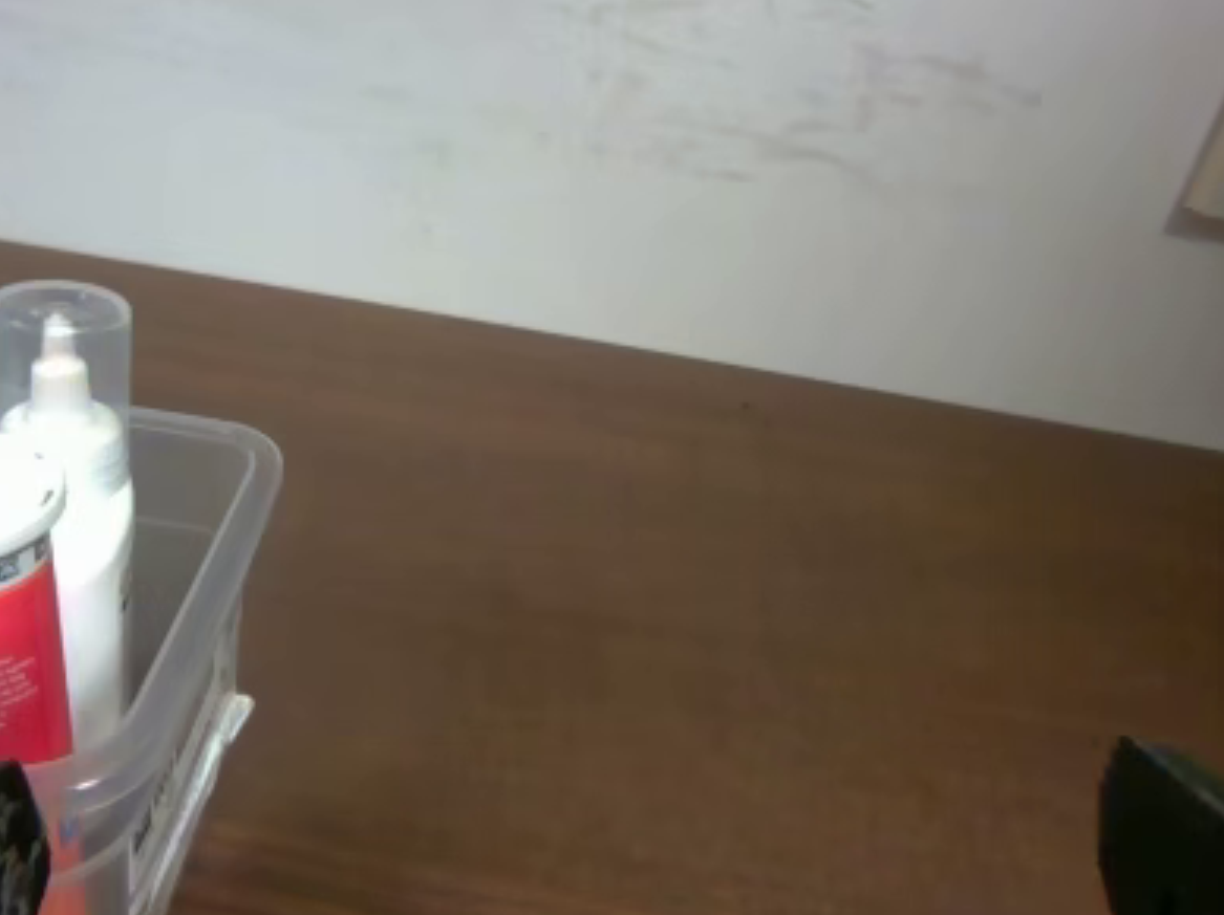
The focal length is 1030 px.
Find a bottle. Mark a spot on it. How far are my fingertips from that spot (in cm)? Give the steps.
Where the fingertips would meet: at (526, 817), depth: about 9.5 cm
Bottle: at (58, 419), depth: about 22.4 cm
Forward = object depth - fingertip depth = 22.4 - 9.5 = 12.9 cm
Right of the fingertips: about -10.3 cm
Down from the fingertips: about -4.0 cm
Distance = sqrt(forward^2 + right^2 + down^2) = sqrt(12.9^2 + (-10.3)^2 + (-4.0)^2) = 17.0 cm
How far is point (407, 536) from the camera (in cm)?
42.2
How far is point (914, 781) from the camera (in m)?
0.345
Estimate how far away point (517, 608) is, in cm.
39.2
